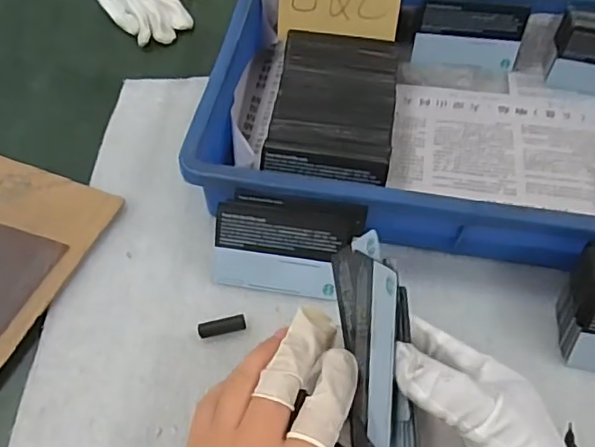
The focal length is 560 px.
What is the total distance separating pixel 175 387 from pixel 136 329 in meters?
0.050

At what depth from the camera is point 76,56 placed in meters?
0.528

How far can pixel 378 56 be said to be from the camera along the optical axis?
44.9 centimetres

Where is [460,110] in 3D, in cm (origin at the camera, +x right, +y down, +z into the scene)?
(13.1, -9.2, 48.8)

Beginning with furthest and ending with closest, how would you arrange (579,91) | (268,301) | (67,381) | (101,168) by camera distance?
(579,91), (101,168), (268,301), (67,381)

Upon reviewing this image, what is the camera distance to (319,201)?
14.31 inches

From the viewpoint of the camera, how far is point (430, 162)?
451 mm

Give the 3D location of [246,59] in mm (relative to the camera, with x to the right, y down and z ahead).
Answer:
(-44, -134, 471)

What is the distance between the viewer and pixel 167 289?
0.375 m

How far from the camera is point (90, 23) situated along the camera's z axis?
0.552 metres

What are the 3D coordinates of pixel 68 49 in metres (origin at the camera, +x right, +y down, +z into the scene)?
(-0.221, -0.167, 0.534)

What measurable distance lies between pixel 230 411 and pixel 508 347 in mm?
195

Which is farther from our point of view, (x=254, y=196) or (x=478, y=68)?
(x=478, y=68)

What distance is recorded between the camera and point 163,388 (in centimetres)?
33.4

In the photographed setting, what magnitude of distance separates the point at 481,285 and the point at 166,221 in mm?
224

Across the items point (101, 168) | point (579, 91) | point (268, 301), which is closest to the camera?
point (268, 301)

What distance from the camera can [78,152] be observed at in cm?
44.7

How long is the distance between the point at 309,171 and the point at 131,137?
0.168 metres

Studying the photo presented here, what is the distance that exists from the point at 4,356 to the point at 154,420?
10.7 centimetres

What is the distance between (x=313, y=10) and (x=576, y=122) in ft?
0.741

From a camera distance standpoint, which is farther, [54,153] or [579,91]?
[579,91]

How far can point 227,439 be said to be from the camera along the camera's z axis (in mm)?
246

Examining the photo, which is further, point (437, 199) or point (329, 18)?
point (329, 18)
